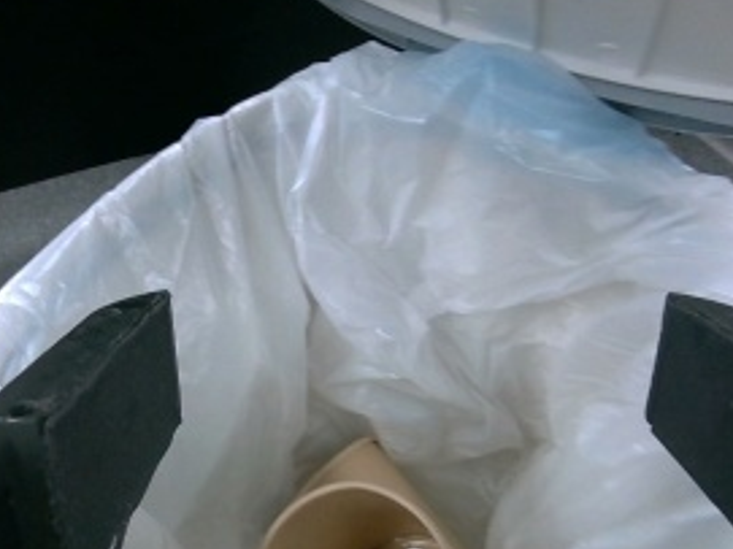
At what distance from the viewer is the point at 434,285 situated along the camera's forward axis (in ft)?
0.813

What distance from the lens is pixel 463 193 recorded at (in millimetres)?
213

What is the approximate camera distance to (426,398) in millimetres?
248

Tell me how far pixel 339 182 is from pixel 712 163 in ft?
5.318

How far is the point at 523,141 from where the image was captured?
19.0 centimetres

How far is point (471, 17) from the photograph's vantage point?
191 millimetres

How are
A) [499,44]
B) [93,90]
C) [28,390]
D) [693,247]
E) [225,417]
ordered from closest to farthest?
[28,390], [693,247], [499,44], [225,417], [93,90]

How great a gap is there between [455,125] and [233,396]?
0.407 ft

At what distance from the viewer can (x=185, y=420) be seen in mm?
198

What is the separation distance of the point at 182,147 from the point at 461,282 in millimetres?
118

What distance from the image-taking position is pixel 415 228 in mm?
234

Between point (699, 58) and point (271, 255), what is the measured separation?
0.494 feet

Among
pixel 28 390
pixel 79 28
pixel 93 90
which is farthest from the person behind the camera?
pixel 93 90

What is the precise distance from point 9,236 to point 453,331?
4.555 ft

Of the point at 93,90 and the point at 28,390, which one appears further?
the point at 93,90

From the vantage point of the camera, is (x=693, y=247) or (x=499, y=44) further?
(x=499, y=44)

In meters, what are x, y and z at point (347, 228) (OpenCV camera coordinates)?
(-0.007, -0.018, 0.235)

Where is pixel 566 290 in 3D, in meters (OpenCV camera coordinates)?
(0.070, 0.006, 0.206)

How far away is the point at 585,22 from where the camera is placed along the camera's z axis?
0.169m

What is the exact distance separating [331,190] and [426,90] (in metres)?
0.054

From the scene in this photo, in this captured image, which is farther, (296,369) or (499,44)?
(296,369)

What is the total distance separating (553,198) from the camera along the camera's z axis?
0.195 meters

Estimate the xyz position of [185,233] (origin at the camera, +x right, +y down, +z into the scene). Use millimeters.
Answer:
(-62, -14, 200)
